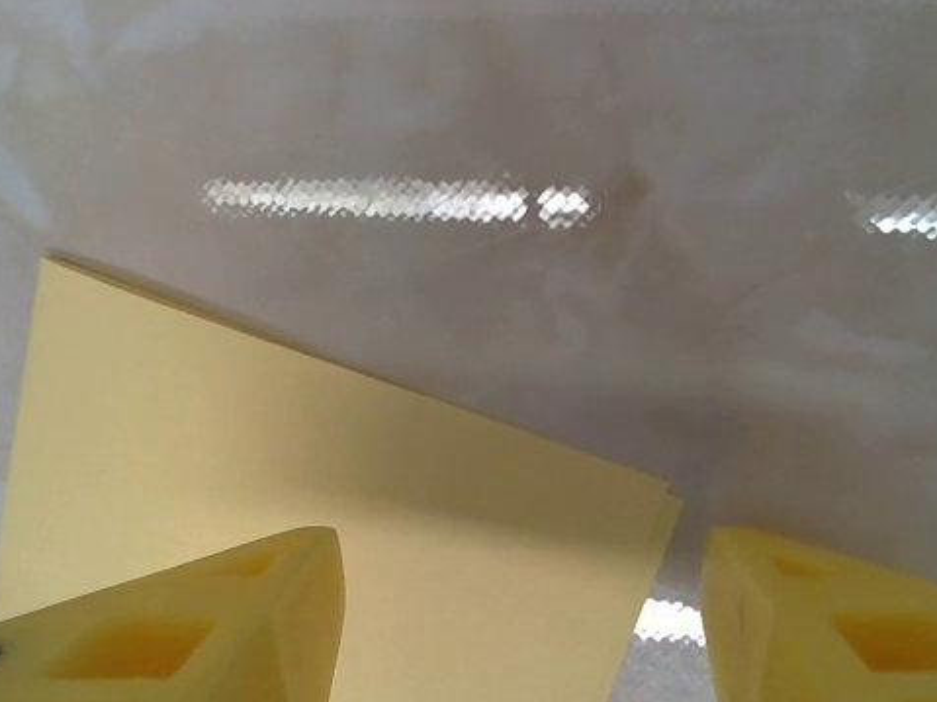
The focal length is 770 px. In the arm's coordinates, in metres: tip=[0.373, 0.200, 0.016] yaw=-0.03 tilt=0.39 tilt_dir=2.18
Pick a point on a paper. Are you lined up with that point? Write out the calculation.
Paper: at (180, 437)
Spot straight below the gripper: (539, 532)
Offset right in the picture ≈ -0.053 m
Offset up in the picture ≈ 0.008 m
Picture right, in the arm's axes = (cos(yaw), sin(yaw)) = (cos(-0.03), sin(-0.03)) = (1.000, -0.030)
Picture up, in the arm's axes = (-sin(yaw), cos(yaw)) = (0.030, 1.000)
Move = offset right × picture right + offset up × picture up = -0.053 × (1.000, -0.030) + 0.008 × (0.030, 1.000) = (-0.053, 0.010) m
Target = tip + move = (0.373, 0.200) + (-0.053, 0.010) = (0.320, 0.210) m
Length of the move = √((-0.053)² + 0.010²) = 0.054 m
Lined up (within 0.02 m)? 0.054 ≥ 0.02, so no
